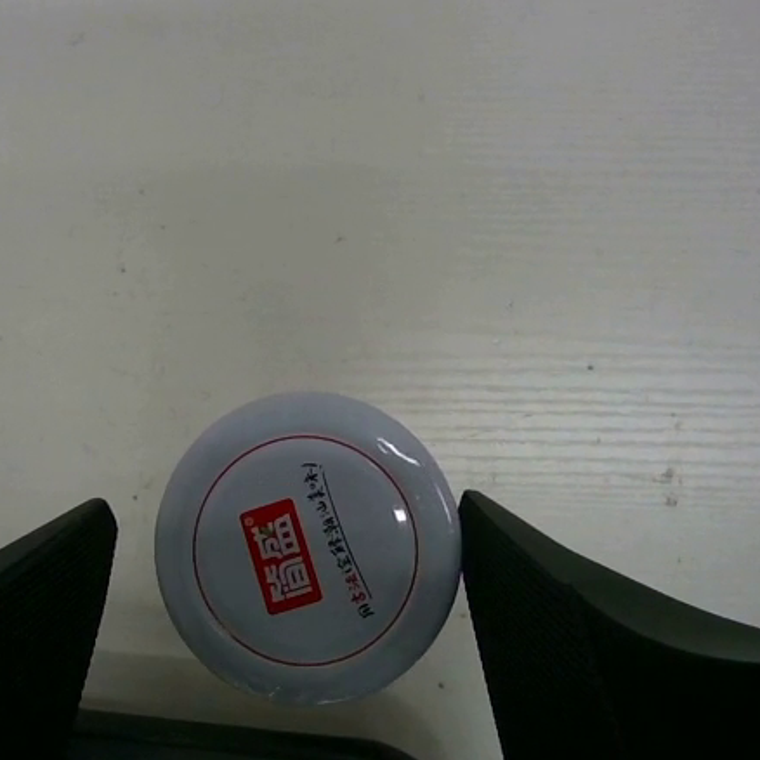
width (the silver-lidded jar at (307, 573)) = 59 mm
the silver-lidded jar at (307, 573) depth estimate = 131 mm
